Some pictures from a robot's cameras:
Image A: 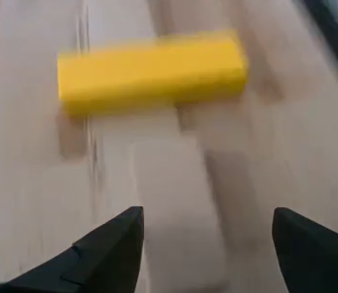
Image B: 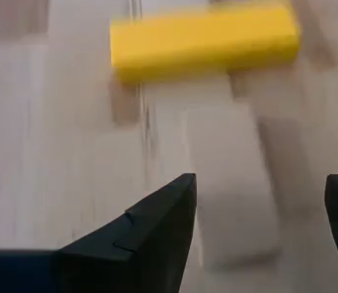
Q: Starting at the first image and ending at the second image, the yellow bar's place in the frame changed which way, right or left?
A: Right
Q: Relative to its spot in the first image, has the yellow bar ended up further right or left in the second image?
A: Right
